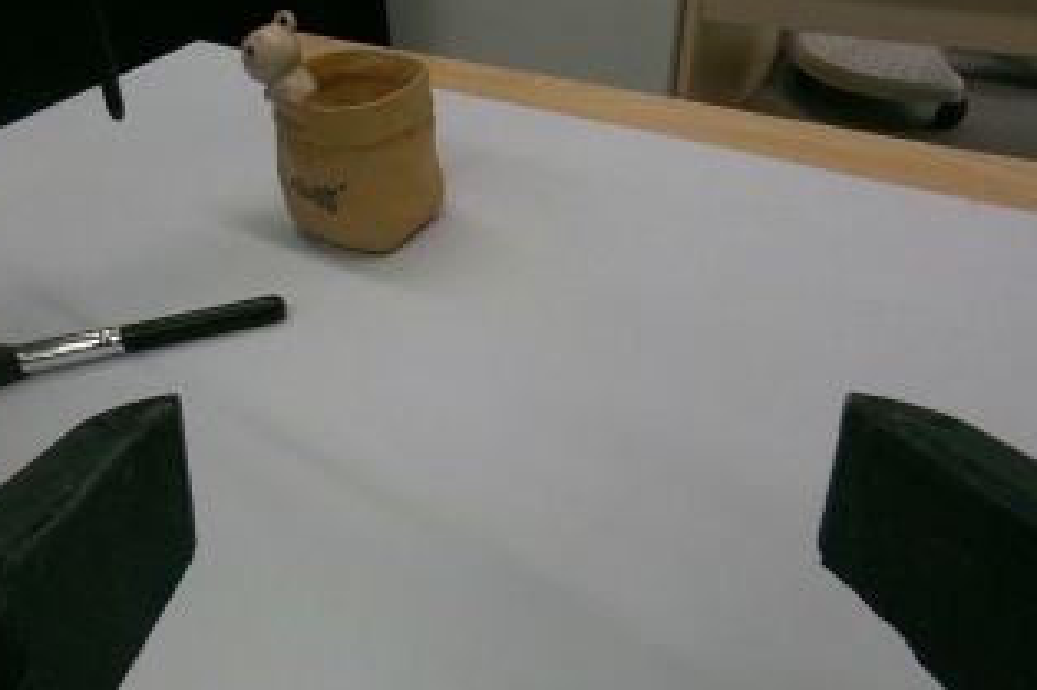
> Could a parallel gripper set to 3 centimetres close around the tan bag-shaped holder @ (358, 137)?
No
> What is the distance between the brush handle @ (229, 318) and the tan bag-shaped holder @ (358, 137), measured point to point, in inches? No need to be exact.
~4 inches
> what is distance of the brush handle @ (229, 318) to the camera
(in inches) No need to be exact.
~13 inches
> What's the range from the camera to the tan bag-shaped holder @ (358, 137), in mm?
~318 millimetres
